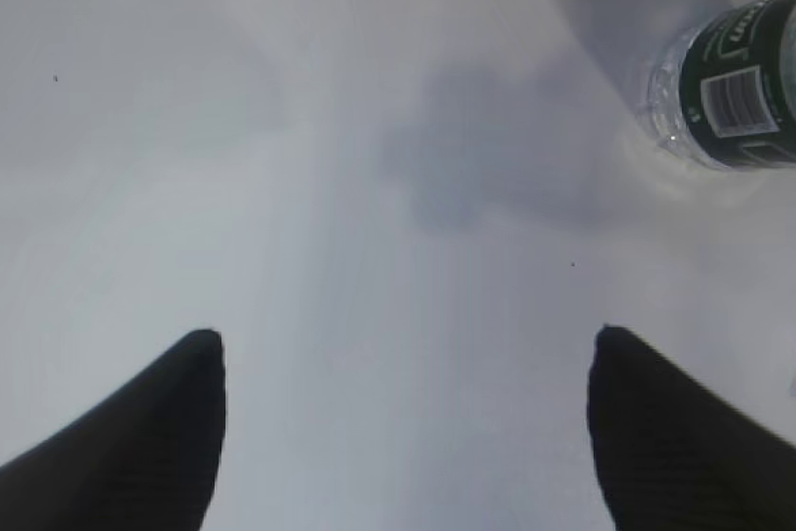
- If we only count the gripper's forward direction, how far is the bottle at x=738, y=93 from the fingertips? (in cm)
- 10.8 centimetres.
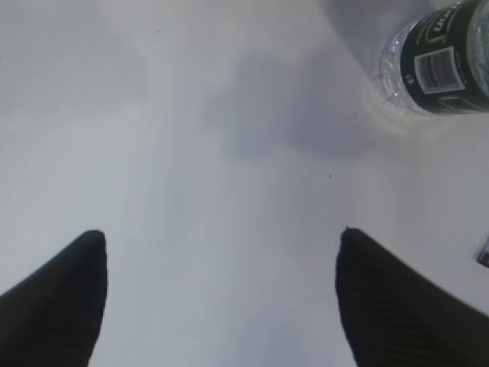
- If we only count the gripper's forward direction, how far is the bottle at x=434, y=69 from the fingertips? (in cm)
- 11.0 centimetres.
